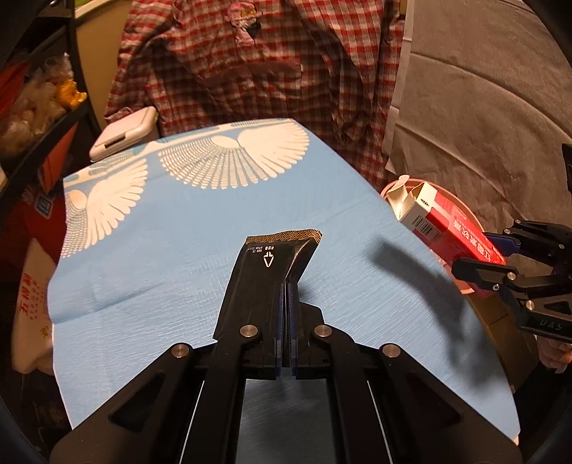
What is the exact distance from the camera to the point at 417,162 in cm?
43.2

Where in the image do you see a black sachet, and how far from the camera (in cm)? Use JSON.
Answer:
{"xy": [266, 275], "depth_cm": 13.3}

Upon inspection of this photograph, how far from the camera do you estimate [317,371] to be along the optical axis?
0.065 metres

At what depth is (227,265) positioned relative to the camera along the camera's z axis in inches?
8.46

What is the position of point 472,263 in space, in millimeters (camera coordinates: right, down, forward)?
(129, 21, 110)

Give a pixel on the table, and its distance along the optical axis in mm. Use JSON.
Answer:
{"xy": [178, 228], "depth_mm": 243}

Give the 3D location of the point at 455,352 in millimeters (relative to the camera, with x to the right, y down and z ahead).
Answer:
(160, 114, 137)

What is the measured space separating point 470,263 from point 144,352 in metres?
0.275

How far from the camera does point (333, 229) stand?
9.40 inches

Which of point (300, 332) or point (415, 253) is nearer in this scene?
point (300, 332)

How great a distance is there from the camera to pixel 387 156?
52.1 centimetres

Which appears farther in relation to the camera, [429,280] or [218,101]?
[218,101]

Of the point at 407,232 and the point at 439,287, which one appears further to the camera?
the point at 407,232

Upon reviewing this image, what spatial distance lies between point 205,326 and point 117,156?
35.3 centimetres

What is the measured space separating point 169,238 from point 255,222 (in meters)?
0.105

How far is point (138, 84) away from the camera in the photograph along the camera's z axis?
441 millimetres

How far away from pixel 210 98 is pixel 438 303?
76.2 centimetres

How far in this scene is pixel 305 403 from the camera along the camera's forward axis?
0.129m

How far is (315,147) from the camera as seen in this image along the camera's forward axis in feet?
1.151
